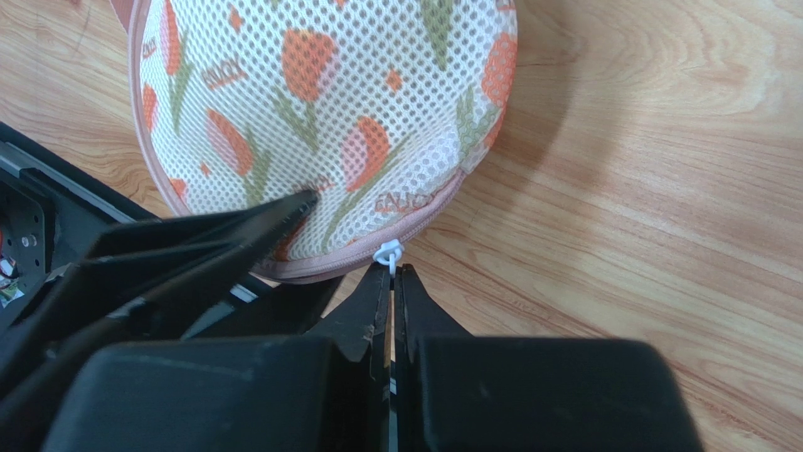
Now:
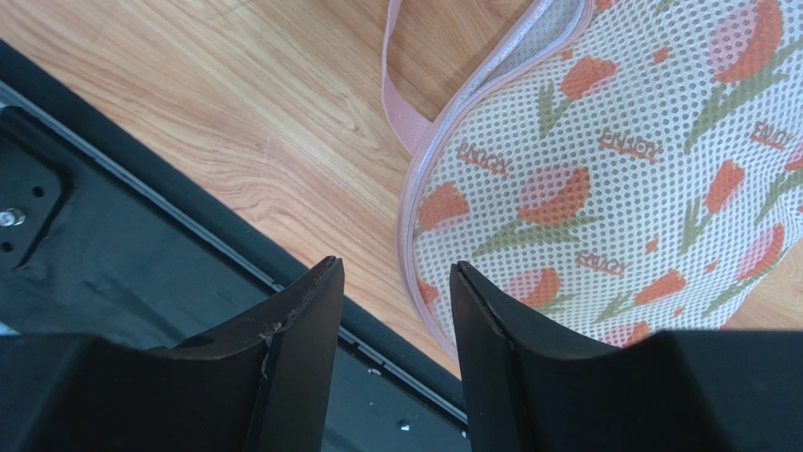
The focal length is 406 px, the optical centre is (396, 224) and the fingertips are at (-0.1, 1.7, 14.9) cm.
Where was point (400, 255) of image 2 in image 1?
[152, 165]
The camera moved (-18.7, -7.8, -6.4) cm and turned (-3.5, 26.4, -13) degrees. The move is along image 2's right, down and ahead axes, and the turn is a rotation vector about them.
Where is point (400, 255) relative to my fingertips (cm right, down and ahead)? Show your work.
Match in image 1: (152, 165)
Lens distortion: small
With the camera's turn undone = (152, 165) rotated by (3.5, -26.4, 13) degrees = (-204, -18)
Disparity in x = -204 − 400 = -604 px
Pixels from centre = -204 − 396 = -600 px
Depth = (focal length × move right − pixels from centre × move ahead) / disparity = (406 × (-18.7) − (-600) × (-6.4)) / (-604) = (-7592.2 − 3840) / (-604) = -11432.2 / (-604) = 18.9 cm
Right of the camera = (x − centre x) × depth / focal length = (400 − 396) × 18.9 / 406 = 0.2 cm
Down from the camera = (y − centre y) × depth / focal length = (255 − 224) × 18.9 / 406 = 1.4 cm
From the fingertips = (right, down, depth) − fingertips = (0.2, 1.4, 18.9) − (-0.1, 1.7, 14.9) = (0.3, -0.3, 4.0) cm
Is that point where the fingertips would close? no
